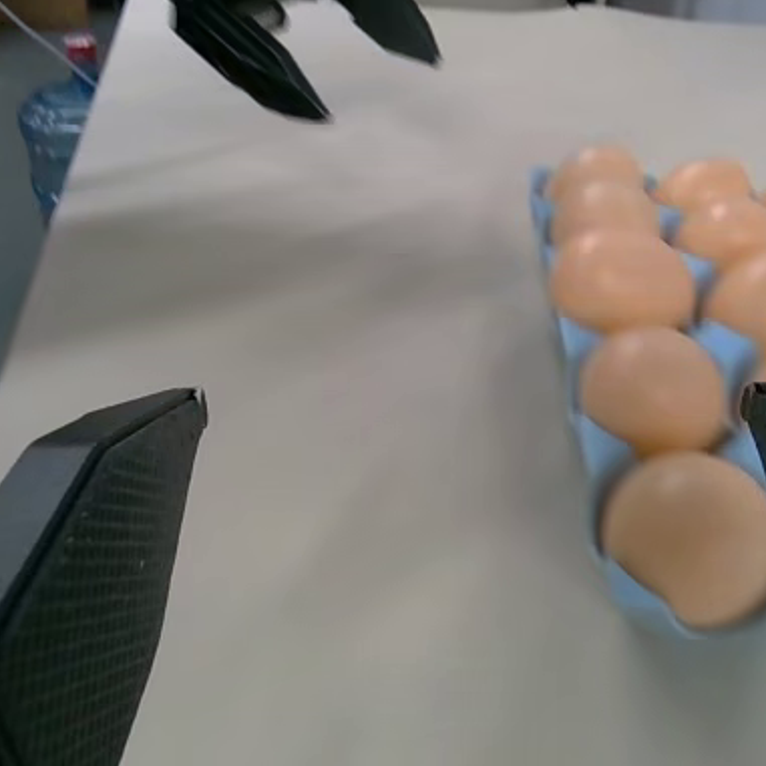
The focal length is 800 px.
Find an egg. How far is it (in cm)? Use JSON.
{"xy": [688, 525], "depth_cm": 19.2}
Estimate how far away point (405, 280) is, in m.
0.34
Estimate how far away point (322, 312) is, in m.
0.31
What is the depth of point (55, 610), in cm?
6.3
